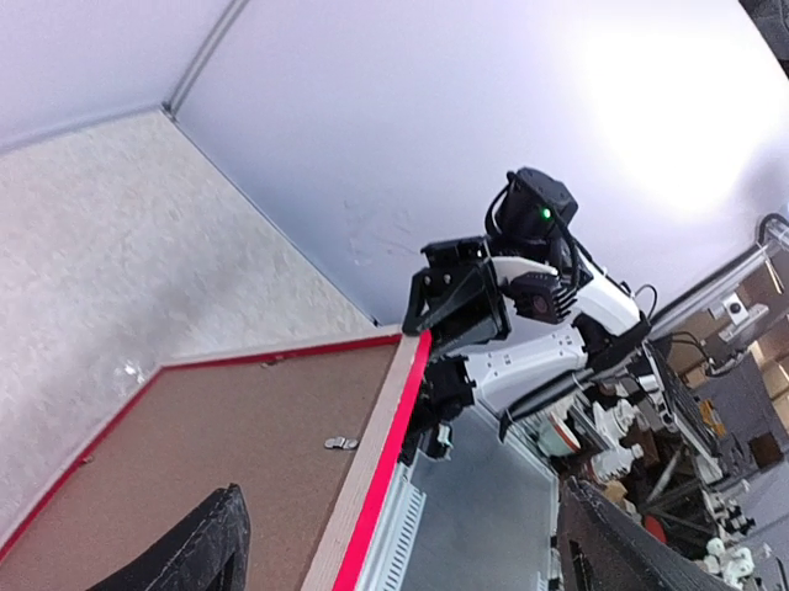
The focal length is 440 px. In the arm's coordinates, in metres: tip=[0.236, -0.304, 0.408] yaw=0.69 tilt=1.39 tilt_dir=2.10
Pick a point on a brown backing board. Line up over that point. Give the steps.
Brown backing board: at (250, 425)
Where the gripper would land: below the picture
Error right in the picture ≈ 0.029 m
Error up in the picture ≈ 0.129 m
Picture right, in the arm's axes = (cos(yaw), sin(yaw)) = (cos(0.69), sin(0.69)) = (0.771, 0.637)
Picture up, in the arm's axes = (-sin(yaw), cos(yaw)) = (-0.637, 0.771)
Move = error right × picture right + error up × picture up = 0.029 × (0.771, 0.637) + 0.129 × (-0.637, 0.771) = (-0.060, 0.118) m
Goal = tip + move = (0.236, -0.304) + (-0.060, 0.118) = (0.176, -0.186) m
Distance to move = √((-0.060)² + 0.118²) = 0.132 m
Lined up to begin with (within 0.02 m)? 0.132 ≥ 0.02, so no
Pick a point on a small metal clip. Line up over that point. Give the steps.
Small metal clip: at (338, 442)
Where the gripper would land: below the picture
Error right in the picture ≈ 0.055 m
Error up in the picture ≈ 0.092 m
Picture right, in the arm's axes = (cos(yaw), sin(yaw)) = (cos(0.69), sin(0.69)) = (0.771, 0.637)
Picture up, in the arm's axes = (-sin(yaw), cos(yaw)) = (-0.637, 0.771)
Move = error right × picture right + error up × picture up = 0.055 × (0.771, 0.637) + 0.092 × (-0.637, 0.771) = (-0.016, 0.106) m
Goal = tip + move = (0.236, -0.304) + (-0.016, 0.106) = (0.220, -0.198) m
Distance to move = √((-0.016)² + 0.106²) = 0.107 m
Lined up to begin with (within 0.02 m)? 0.107 ≥ 0.02, so no
